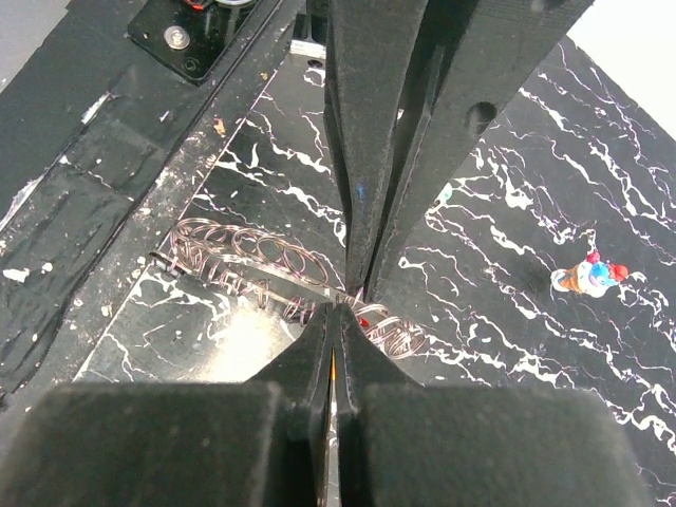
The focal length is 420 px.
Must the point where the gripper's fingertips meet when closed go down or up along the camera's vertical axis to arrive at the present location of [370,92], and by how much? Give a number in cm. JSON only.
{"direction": "up", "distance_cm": 6.2}

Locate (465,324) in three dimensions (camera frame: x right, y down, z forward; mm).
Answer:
(132, 70, 432)

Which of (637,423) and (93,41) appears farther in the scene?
(637,423)

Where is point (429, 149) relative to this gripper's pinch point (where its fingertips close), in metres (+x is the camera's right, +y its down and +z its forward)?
(0.027, -0.050, -0.034)

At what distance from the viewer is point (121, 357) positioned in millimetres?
319

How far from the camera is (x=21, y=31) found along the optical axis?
1.025 ft

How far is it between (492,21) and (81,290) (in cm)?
34.2

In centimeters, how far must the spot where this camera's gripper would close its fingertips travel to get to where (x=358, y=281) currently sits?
1.4

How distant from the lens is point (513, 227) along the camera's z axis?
1.526ft

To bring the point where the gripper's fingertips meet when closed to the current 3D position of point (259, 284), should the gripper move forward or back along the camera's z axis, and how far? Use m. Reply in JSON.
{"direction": "forward", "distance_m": 0.210}

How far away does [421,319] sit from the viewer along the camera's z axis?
16.34 inches

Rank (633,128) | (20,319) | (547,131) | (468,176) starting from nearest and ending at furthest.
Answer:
1. (20,319)
2. (468,176)
3. (547,131)
4. (633,128)

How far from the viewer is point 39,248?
308 mm

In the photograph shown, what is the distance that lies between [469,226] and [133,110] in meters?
0.34

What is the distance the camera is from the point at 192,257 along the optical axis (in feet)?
1.11

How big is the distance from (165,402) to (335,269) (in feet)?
1.17

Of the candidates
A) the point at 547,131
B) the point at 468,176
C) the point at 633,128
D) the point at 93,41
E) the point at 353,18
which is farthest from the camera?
the point at 633,128

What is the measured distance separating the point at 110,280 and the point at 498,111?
0.32m

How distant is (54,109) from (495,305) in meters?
0.44

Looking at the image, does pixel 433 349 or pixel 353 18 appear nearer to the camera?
pixel 353 18

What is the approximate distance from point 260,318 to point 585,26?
1.794 ft

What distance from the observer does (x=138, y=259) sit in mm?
340

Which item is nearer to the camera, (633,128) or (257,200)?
(257,200)

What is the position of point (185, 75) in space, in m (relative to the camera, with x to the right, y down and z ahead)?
(-0.130, -0.155, 0.350)

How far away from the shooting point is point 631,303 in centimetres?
52.5

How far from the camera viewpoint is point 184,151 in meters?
0.36

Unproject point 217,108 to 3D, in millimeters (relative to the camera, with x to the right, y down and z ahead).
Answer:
(-109, -134, 371)
